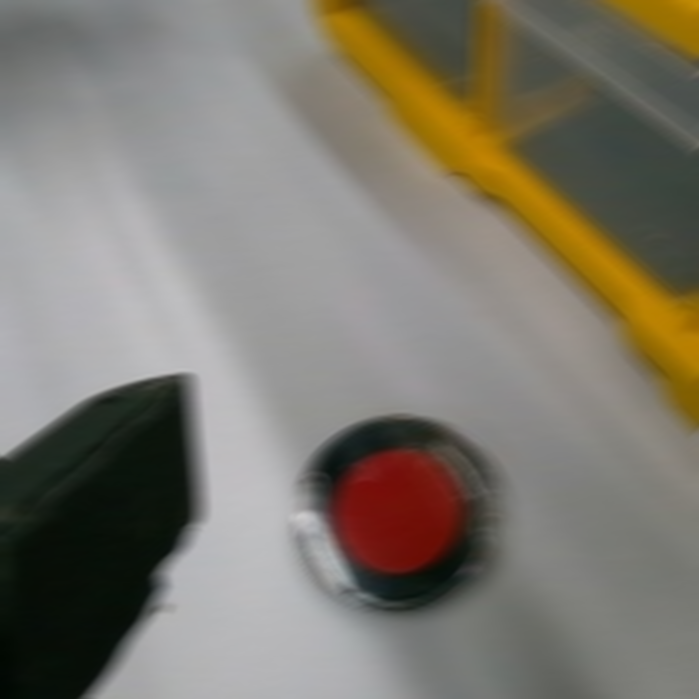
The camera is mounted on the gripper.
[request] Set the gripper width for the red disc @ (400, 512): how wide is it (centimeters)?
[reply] 4.1
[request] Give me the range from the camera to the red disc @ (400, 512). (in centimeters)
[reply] 20.0
